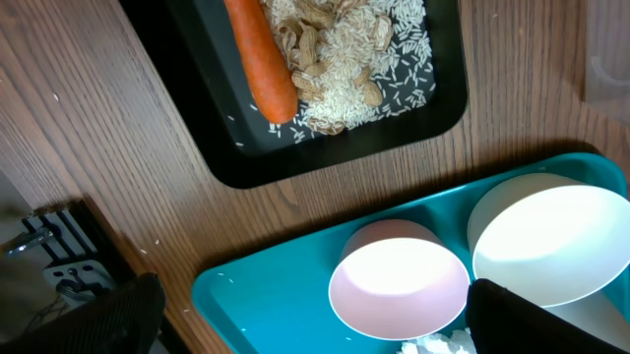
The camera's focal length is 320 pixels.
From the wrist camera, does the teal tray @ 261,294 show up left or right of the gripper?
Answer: Left, that's it.
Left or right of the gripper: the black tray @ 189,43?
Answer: Looks like left.
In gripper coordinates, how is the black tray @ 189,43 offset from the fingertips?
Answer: In the gripper frame, the offset from the fingertips to the black tray @ 189,43 is 3.6 inches to the left, 2.3 inches up and 7.1 inches forward.
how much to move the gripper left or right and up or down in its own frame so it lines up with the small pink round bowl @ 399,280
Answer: Shift 3.3 inches to the right and 6.4 inches down.
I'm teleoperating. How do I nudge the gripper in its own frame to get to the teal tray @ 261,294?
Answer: In the end effector's own frame, reaching the teal tray @ 261,294 takes a move of 2.3 inches to the left, 7.7 inches down and 7.3 inches forward.
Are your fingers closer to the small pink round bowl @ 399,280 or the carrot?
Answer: The answer is the carrot.
